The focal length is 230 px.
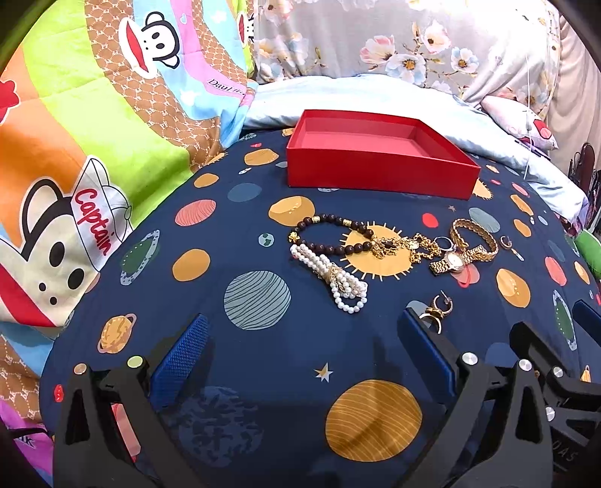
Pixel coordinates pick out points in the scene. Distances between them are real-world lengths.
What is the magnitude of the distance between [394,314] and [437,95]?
4.086ft

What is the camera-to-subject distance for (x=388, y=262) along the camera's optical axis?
0.178 metres

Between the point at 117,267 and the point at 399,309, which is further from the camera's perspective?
the point at 117,267

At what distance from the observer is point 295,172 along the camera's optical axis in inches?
9.83

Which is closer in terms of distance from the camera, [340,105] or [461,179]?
[461,179]

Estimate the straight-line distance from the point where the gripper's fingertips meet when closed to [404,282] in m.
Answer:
0.087

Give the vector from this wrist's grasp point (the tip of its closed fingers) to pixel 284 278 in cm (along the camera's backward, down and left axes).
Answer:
(-3.9, -0.9, 1.2)

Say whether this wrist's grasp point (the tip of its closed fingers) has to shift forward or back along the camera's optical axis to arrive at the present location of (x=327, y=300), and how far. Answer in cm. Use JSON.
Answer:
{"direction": "forward", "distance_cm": 2.5}

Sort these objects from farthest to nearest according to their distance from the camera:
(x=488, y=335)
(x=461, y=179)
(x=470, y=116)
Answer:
(x=470, y=116) > (x=461, y=179) > (x=488, y=335)

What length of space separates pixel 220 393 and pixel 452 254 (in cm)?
20.9

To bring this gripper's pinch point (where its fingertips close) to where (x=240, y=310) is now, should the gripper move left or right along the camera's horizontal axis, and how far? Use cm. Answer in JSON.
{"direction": "left", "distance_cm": 4.1}

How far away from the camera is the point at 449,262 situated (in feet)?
0.552

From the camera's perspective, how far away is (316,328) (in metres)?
0.141

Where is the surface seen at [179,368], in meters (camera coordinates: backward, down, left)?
(-0.078, 0.053, 0.052)

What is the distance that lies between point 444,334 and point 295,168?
0.706ft

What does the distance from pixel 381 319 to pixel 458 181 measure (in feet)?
0.679

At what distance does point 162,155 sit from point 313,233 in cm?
23.9

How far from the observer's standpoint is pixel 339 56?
871mm

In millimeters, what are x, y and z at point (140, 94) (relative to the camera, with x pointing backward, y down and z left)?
(-262, -259, 276)

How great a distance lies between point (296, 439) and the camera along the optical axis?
90 mm

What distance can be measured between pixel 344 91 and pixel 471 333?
897mm

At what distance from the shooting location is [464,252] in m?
0.179

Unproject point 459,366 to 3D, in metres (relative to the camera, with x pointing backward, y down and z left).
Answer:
(-0.061, 0.045, -0.058)

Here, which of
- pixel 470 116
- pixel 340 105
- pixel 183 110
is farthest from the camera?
pixel 470 116

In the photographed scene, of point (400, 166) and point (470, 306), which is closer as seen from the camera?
point (470, 306)

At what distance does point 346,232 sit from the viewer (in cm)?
20.6

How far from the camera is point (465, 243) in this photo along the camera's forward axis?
178 mm
